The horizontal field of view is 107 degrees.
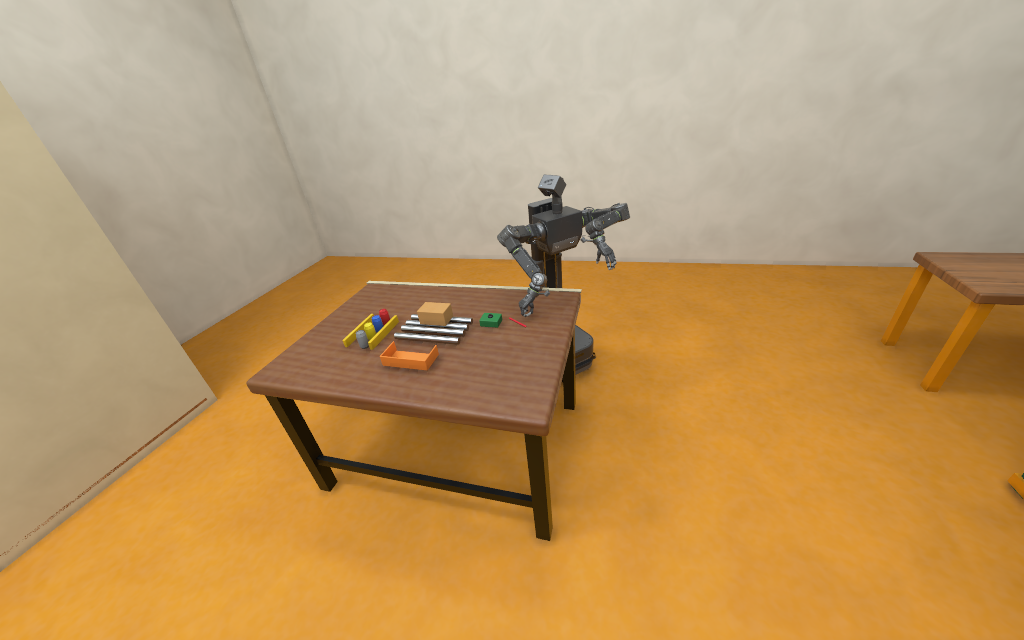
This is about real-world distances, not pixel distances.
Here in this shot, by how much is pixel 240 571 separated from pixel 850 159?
5381 millimetres

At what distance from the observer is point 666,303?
3627mm

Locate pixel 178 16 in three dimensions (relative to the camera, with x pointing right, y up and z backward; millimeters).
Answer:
(-3196, 2909, -3659)

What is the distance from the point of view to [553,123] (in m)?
3.923

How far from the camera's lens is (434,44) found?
12.560 feet

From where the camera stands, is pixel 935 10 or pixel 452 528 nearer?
pixel 452 528

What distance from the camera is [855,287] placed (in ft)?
11.630

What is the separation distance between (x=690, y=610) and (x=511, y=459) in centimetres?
109.4

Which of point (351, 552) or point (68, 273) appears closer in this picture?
point (351, 552)

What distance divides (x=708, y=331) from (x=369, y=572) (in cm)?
291.4

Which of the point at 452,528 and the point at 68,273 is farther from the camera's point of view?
the point at 68,273

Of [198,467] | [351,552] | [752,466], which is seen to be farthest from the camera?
[198,467]

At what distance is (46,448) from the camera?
2143 millimetres

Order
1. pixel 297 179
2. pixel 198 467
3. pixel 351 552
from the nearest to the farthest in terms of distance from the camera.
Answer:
pixel 351 552, pixel 198 467, pixel 297 179

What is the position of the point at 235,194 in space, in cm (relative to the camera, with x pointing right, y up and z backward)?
(-311.1, 141.2, -429.5)

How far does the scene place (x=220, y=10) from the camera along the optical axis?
13.190ft

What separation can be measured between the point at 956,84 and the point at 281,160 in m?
6.681

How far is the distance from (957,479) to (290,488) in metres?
3.598

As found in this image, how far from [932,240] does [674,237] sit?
2.262 meters

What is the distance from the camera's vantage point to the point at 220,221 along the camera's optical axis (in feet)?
13.631

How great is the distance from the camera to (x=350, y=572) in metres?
1.837

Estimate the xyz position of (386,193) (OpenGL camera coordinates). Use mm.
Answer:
(-1598, 1610, -4859)

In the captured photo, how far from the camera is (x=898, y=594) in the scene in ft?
5.111
